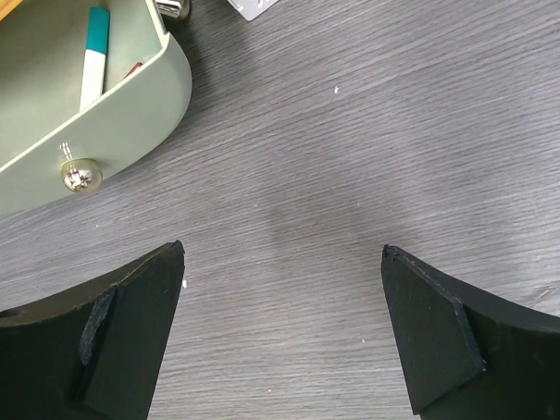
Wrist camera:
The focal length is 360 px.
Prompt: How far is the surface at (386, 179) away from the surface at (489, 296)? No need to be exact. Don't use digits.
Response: thirteen centimetres

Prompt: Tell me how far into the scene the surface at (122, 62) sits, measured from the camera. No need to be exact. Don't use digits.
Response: twenty-six centimetres

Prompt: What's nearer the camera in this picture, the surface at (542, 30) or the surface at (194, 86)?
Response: the surface at (542, 30)

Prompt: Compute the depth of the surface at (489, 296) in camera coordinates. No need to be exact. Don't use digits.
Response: nine centimetres

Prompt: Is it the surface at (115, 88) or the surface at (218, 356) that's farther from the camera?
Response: the surface at (218, 356)

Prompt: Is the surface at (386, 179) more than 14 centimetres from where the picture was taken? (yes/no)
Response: yes

